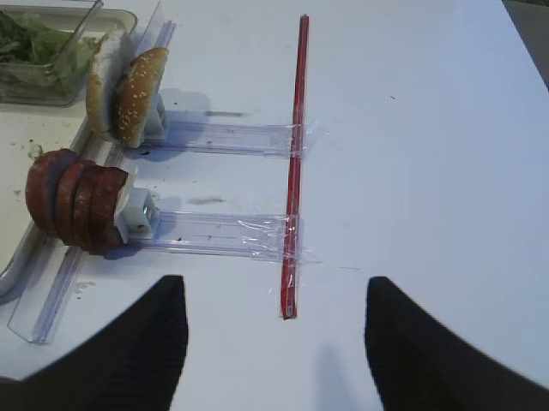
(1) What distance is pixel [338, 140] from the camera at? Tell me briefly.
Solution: The z-distance from the camera to pixel [338, 140] is 15.9 in.
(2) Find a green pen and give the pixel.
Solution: I don't see any green pen in this image.
